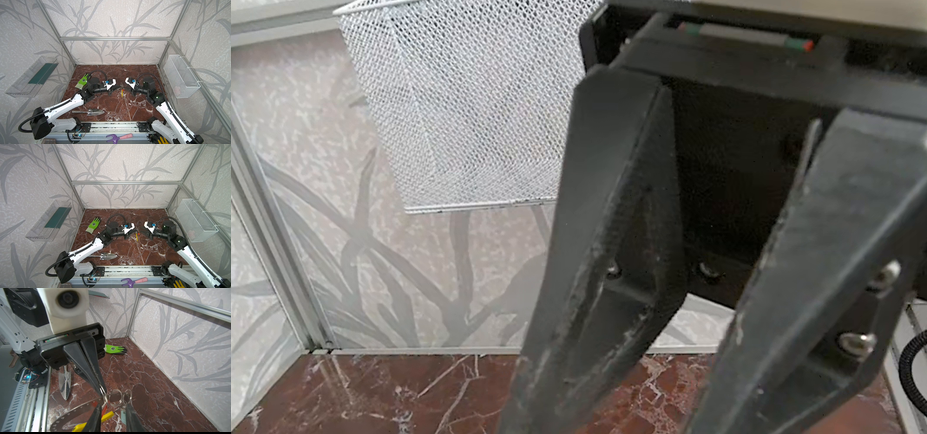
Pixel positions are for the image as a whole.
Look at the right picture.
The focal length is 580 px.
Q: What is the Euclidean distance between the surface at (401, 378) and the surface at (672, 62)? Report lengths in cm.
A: 63.6 centimeters.
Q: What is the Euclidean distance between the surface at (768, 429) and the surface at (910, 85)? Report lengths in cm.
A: 6.7 centimeters.
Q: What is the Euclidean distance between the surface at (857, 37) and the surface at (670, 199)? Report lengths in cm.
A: 4.8 centimeters.
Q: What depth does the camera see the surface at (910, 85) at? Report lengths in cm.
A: 11.2 centimeters.
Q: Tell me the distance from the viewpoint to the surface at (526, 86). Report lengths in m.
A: 0.589 meters.
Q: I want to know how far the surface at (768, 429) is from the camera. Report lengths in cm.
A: 11.6 centimeters.
